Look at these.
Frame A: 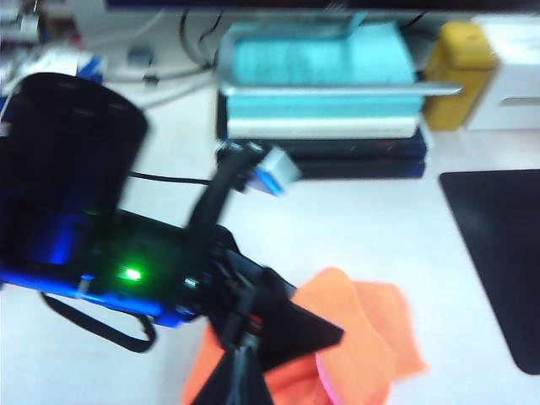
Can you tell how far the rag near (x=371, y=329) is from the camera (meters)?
0.396 meters
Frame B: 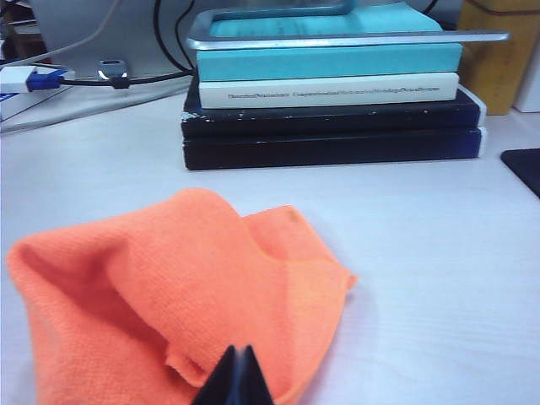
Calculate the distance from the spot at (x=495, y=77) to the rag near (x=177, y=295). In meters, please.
0.433 meters
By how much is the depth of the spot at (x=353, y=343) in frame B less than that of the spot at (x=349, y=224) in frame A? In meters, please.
0.271 meters
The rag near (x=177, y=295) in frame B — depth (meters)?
0.183 meters
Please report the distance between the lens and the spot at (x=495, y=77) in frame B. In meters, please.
0.438 meters
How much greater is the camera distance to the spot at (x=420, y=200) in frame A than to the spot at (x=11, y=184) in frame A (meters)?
0.359 meters
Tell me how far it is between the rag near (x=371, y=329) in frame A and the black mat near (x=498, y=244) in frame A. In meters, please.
0.218 meters
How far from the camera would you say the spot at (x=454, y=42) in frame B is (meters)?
0.376 meters
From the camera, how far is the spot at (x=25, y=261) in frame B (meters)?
0.184 meters
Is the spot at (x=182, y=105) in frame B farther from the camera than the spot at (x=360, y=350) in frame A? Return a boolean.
true
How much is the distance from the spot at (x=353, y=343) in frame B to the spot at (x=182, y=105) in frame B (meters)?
0.386 meters
